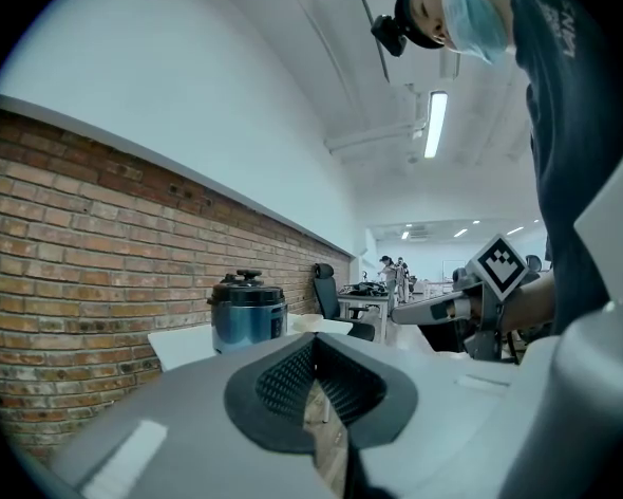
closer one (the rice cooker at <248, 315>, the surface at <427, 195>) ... rice cooker at <248, 315>
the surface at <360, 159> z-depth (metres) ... 2.73
